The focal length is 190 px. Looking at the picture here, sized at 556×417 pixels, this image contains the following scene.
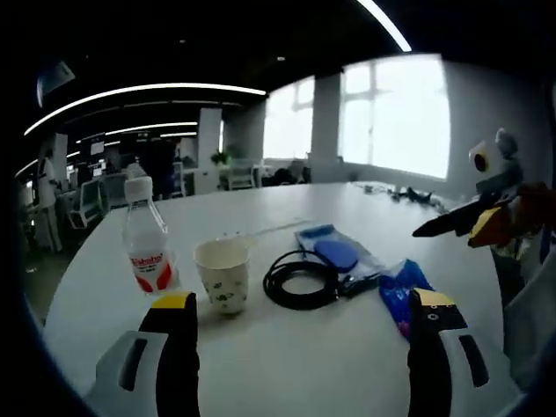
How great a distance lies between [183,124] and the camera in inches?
197.85

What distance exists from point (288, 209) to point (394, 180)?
2.056 m

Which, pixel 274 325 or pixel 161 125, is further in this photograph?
pixel 161 125

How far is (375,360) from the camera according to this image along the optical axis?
0.418 feet

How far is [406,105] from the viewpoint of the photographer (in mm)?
1708

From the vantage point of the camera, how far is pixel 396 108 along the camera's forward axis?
1.840 meters

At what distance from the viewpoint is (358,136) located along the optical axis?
2439mm

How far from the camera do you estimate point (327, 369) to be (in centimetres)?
12.9

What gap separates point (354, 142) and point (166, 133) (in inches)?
214.80

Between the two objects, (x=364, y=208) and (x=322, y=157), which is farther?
(x=322, y=157)

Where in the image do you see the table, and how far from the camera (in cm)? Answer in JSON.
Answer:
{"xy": [288, 368], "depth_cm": 13.5}

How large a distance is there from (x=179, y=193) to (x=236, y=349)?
2.907 meters

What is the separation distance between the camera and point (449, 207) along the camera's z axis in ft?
2.679

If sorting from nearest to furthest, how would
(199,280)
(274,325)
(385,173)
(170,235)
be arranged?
(274,325) < (199,280) < (170,235) < (385,173)

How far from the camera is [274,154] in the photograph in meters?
4.264

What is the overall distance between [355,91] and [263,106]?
2769 mm

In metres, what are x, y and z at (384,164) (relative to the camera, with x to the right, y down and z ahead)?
(1.425, -0.604, 2.178)

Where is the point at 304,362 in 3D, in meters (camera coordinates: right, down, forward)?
(0.022, 0.156, 0.140)
